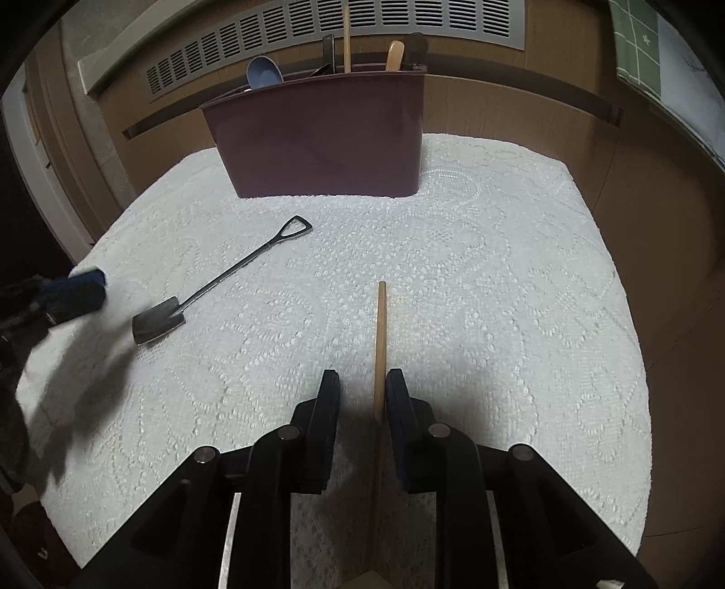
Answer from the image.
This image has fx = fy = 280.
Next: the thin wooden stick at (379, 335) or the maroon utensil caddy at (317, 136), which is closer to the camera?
the thin wooden stick
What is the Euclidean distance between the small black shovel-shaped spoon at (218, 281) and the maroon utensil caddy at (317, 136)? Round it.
roughly 13 centimetres
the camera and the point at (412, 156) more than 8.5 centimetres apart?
yep
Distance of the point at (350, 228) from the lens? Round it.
roughly 19 centimetres
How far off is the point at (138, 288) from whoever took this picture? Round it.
roughly 19 centimetres
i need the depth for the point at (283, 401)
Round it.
roughly 12 centimetres
